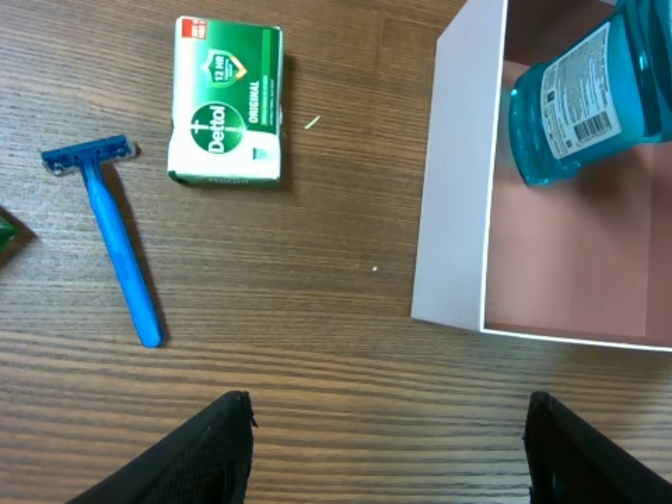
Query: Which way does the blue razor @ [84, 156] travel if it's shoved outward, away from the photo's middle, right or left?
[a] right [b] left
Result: [b]
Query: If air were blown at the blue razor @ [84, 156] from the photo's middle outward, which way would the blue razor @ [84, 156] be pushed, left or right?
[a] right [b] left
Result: [b]
